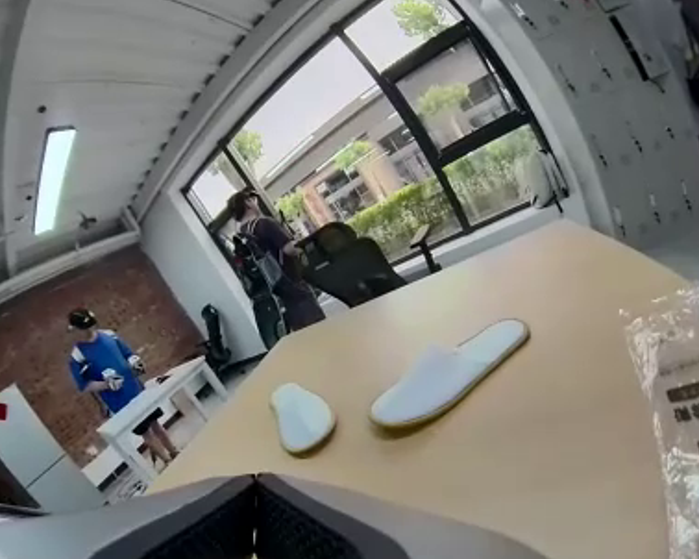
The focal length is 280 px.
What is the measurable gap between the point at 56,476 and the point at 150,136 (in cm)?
344.8

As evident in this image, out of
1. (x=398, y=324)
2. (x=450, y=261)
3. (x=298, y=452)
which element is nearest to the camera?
(x=298, y=452)

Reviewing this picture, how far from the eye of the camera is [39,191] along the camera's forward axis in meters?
1.199

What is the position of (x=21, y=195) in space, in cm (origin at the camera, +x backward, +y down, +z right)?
(-130.7, -91.9, -259.3)

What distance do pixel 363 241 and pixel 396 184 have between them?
63.87 inches

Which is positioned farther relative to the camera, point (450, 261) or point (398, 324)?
point (450, 261)

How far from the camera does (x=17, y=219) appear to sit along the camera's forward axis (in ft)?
4.629

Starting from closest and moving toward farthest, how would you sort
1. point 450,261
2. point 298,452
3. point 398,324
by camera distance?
point 298,452 < point 398,324 < point 450,261

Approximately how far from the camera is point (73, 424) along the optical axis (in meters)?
1.722

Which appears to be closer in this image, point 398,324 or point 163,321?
point 398,324

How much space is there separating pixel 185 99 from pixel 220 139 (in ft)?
2.121

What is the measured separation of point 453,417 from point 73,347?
3699 millimetres

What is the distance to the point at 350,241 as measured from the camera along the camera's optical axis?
135.2cm

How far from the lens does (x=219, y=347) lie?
3211mm

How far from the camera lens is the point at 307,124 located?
271.4 centimetres

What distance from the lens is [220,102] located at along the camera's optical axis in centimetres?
237.8

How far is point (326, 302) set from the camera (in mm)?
2929

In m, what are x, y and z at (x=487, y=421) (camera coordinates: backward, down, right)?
(-0.289, 0.147, 0.162)

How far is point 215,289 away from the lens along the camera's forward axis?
3.326m

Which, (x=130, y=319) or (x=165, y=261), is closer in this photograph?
(x=130, y=319)

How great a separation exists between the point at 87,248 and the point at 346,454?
3.704m

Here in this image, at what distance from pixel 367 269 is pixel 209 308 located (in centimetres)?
252.6

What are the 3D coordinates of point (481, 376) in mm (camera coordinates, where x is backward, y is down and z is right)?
(-358, 119, 180)
